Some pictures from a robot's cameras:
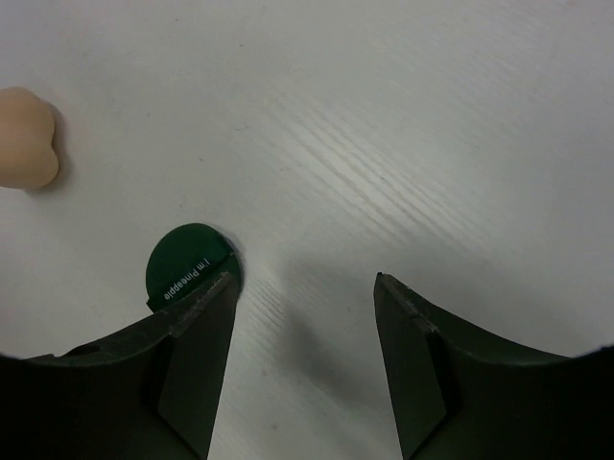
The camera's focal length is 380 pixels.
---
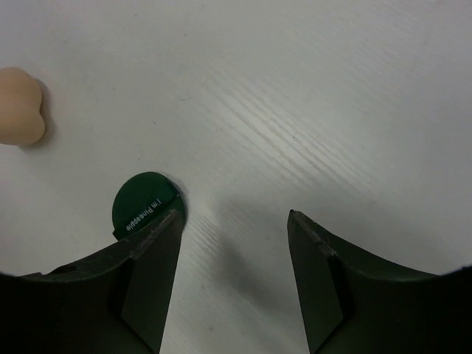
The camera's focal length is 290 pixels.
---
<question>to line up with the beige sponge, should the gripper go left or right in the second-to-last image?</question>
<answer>Left.</answer>
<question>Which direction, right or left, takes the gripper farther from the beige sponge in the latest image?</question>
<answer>Right.</answer>
